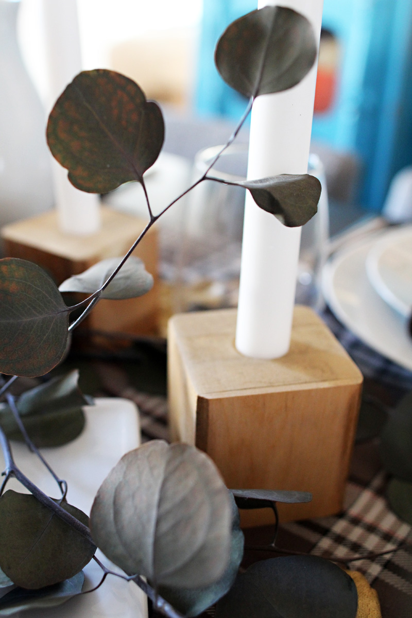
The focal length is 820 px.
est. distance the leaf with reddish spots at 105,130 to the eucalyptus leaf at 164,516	136 millimetres.
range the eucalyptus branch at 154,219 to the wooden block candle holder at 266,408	112 millimetres.
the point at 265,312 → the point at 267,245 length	35 millimetres.
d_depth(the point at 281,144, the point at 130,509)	60 millimetres.
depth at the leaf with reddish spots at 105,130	295 millimetres.
